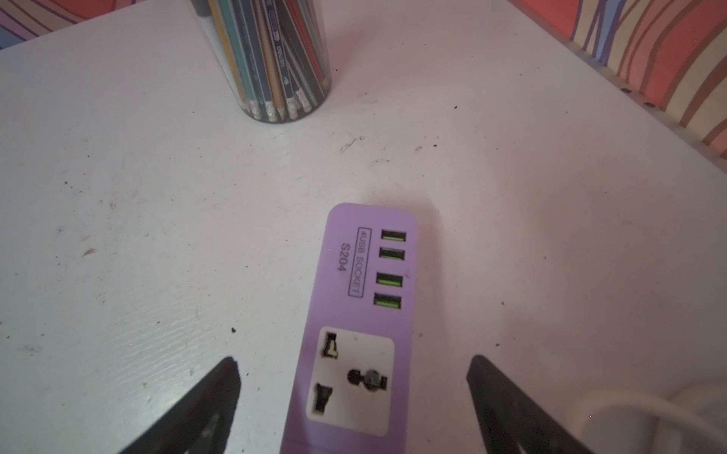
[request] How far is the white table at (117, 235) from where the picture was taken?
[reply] About 0.179 metres
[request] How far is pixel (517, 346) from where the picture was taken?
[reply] About 0.134 metres
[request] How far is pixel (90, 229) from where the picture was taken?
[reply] About 0.183 metres
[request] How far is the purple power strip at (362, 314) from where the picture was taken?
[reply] About 0.119 metres
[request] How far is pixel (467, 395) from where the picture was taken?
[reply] About 0.127 metres
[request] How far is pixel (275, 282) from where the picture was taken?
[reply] About 0.157 metres
